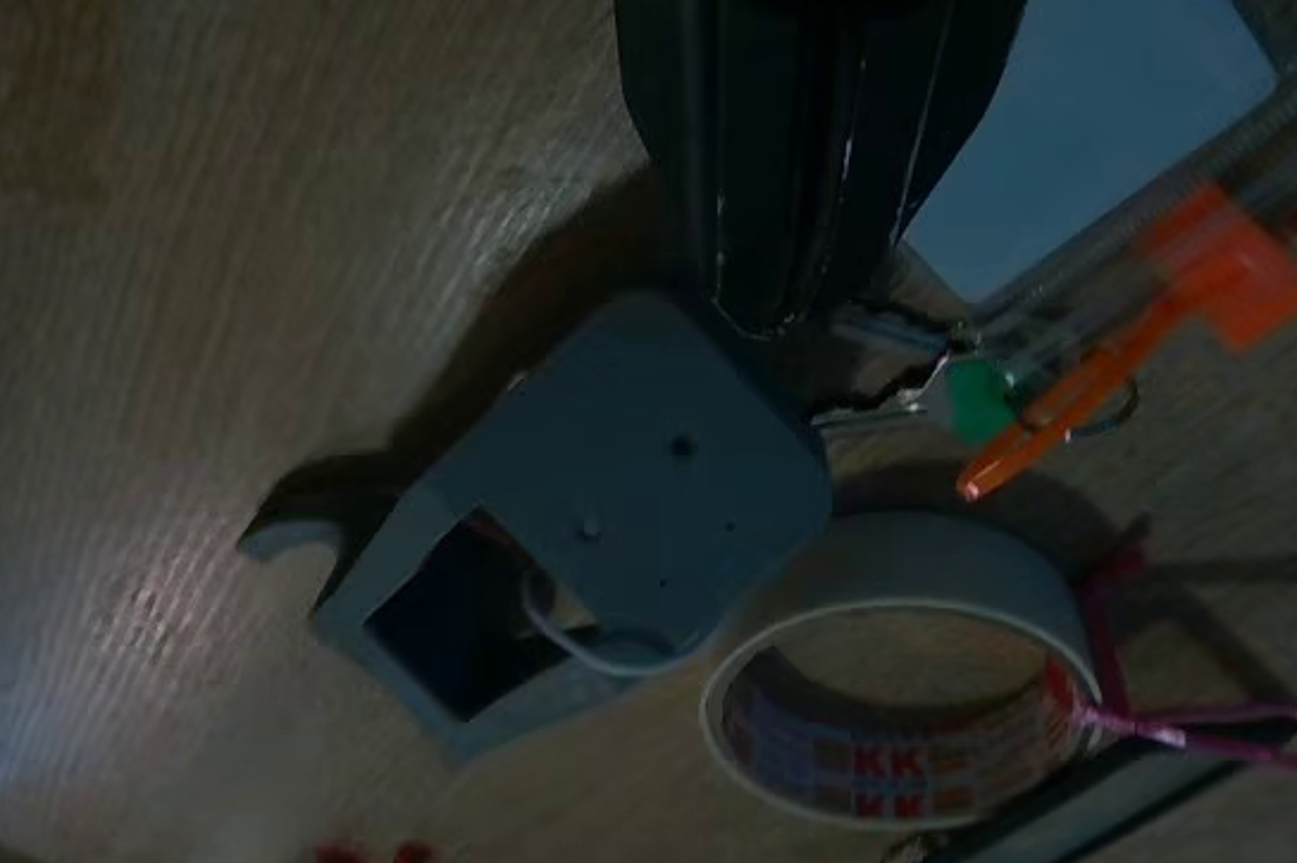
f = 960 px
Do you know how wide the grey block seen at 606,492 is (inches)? To grasp the grey block seen at 606,492, the gripper must open about 2.4 inches.
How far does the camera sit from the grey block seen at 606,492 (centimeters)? Seen from the camera, the grey block seen at 606,492 lies at a depth of 17.2 centimeters.
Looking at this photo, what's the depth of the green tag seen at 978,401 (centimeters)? In this image, the depth of the green tag seen at 978,401 is roughly 17.9 centimeters.
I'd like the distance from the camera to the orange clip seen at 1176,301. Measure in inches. Seen from the camera, the orange clip seen at 1176,301 lies at a depth of 6.3 inches.
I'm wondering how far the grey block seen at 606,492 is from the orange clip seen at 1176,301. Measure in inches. Between the orange clip seen at 1176,301 and the grey block seen at 606,492, the distance is 4.1 inches.
